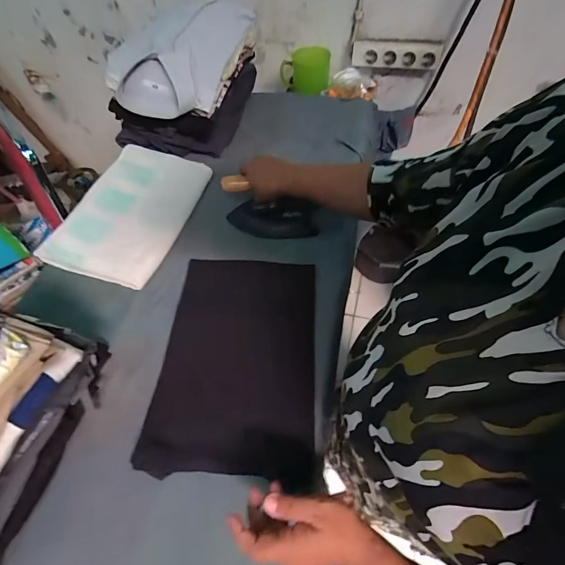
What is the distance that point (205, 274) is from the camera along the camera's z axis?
66.9cm

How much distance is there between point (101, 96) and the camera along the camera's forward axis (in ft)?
4.400

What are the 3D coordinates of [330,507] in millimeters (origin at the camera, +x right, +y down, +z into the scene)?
(48, 224, 320)

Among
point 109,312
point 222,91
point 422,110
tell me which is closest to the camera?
point 109,312

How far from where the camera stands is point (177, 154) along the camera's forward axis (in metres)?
0.796

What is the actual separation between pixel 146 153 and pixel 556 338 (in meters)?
0.808

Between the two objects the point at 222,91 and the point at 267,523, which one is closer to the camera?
the point at 267,523

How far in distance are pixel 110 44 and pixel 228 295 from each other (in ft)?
3.490

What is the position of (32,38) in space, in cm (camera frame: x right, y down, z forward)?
(-88.6, -86.5, 113.9)

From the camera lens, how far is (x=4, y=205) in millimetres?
1410

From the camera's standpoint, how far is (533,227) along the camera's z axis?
0.709ft

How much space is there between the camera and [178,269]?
2.041 feet

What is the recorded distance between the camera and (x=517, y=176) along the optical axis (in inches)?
9.32

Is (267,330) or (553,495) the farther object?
(267,330)

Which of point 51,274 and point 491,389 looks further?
point 51,274

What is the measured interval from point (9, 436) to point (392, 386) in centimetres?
38.7

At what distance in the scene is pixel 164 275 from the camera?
61.7 centimetres

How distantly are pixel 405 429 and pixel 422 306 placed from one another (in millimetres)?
99

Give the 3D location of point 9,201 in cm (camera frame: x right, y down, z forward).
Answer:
(-118.6, -35.4, 139.6)

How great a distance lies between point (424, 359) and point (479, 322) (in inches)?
1.94

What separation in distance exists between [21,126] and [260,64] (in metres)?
1.144

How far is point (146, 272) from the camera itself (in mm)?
609

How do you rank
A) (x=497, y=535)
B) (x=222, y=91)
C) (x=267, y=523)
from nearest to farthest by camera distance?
(x=497, y=535) → (x=267, y=523) → (x=222, y=91)
